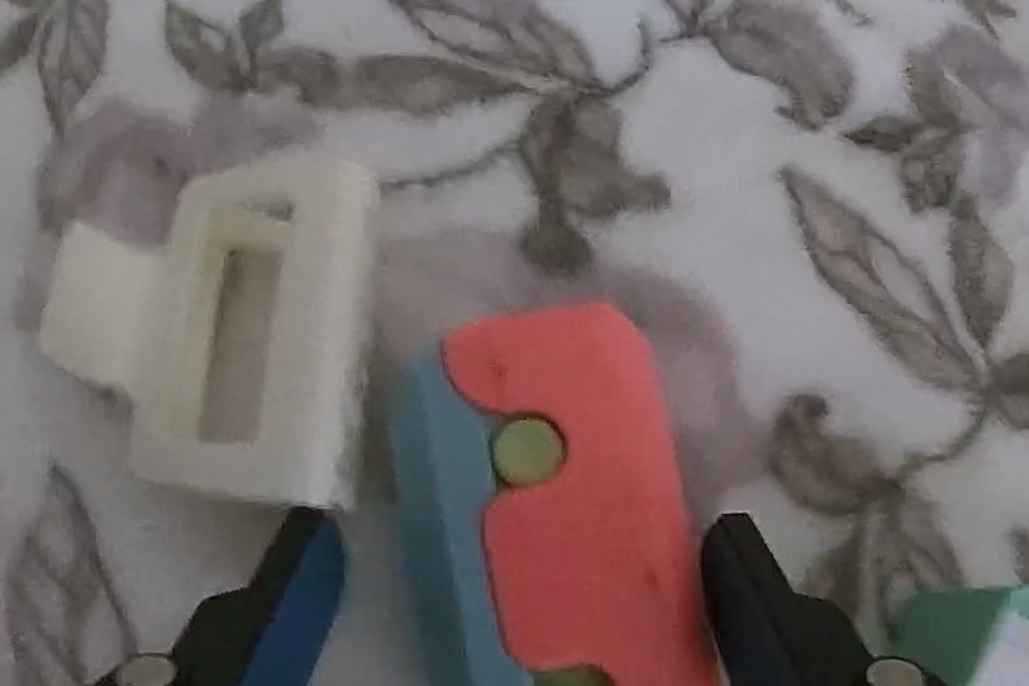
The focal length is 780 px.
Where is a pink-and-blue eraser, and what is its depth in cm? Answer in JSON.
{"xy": [576, 543], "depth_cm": 10.7}
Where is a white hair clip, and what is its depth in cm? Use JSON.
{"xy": [234, 315], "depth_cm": 11.1}
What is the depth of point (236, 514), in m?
0.122
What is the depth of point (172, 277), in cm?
11.3
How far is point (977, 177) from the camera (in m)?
0.155
